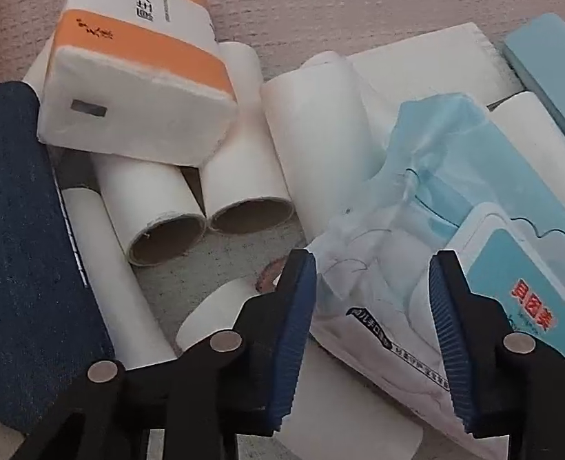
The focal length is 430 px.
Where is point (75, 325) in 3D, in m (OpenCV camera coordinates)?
(-0.073, 0.035, 0.133)

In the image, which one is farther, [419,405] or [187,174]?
[187,174]

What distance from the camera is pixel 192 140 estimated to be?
0.185m

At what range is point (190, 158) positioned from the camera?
0.194 metres

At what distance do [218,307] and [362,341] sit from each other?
2.45 inches

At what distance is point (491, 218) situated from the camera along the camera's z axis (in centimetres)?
15.2

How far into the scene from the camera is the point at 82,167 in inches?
7.77

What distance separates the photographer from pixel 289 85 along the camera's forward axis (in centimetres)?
18.5

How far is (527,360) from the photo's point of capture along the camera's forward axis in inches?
2.66

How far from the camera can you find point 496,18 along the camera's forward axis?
28.9cm

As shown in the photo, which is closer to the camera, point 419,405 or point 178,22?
point 419,405

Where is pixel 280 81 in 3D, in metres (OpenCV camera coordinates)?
(-0.003, -0.067, 0.187)

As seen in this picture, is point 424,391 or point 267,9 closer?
point 424,391

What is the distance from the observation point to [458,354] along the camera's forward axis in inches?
3.22

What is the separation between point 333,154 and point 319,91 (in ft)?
0.097

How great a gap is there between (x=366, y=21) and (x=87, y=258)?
0.243 metres

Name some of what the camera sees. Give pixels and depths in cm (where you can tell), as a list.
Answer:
- orange-and-white tissue pack (133, 68): 14.7 cm
- dark blue case (9, 268)
- light blue baby wipes pack (526, 247): 15.4 cm
